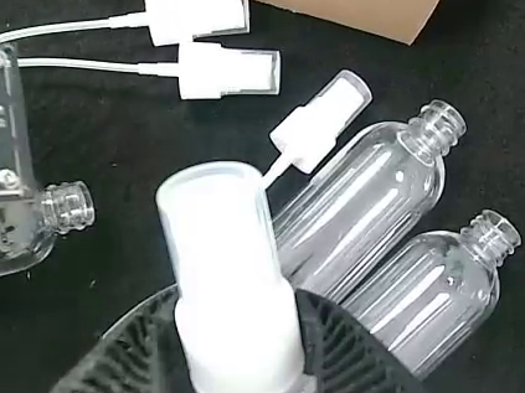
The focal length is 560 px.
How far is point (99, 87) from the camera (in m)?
0.246
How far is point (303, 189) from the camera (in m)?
0.230
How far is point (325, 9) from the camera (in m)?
0.228
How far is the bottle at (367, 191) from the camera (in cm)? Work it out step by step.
Real size ≈ 4.2 cm
Opposite edges: (333, 157), (407, 230)
Size in the image = √((407 − 333)² + (230 − 157)²) = 104 px
Depth = focal length × real size / size in the image = 560 × 4.2 / 104 = 22.6 cm
